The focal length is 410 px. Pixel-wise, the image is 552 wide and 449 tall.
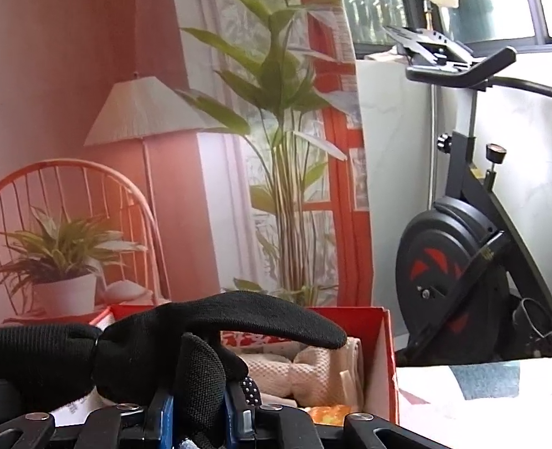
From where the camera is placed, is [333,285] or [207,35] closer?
[207,35]

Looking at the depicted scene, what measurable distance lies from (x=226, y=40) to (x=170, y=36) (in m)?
0.118

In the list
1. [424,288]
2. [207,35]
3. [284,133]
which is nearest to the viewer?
[207,35]

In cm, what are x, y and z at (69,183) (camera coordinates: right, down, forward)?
(-41.0, -9.3, 76.1)

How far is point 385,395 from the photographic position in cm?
27.8

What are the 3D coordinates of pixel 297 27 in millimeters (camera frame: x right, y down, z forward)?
(65, -445, 863)

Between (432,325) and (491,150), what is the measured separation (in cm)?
54.0

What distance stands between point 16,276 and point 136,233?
28.0 centimetres

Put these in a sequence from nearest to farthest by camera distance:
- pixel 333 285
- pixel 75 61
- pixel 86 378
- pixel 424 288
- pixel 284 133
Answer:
1. pixel 86 378
2. pixel 75 61
3. pixel 284 133
4. pixel 333 285
5. pixel 424 288

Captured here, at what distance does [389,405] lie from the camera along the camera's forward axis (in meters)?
0.256

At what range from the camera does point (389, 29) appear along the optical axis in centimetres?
101.7

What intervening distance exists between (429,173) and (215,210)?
0.899m

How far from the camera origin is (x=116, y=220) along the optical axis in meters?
0.810

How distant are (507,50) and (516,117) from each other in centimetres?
58.5

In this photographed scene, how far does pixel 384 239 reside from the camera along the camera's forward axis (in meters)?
1.406

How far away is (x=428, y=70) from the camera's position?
780 millimetres

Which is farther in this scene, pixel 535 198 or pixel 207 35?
pixel 535 198

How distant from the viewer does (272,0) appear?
83.4 cm

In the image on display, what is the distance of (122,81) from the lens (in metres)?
0.762

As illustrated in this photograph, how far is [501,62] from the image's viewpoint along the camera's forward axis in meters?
0.612

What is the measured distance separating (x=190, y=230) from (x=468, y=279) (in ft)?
2.307

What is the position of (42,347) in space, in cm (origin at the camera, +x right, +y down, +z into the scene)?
(-10.4, 5.3, 15.8)

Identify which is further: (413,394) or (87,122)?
(87,122)
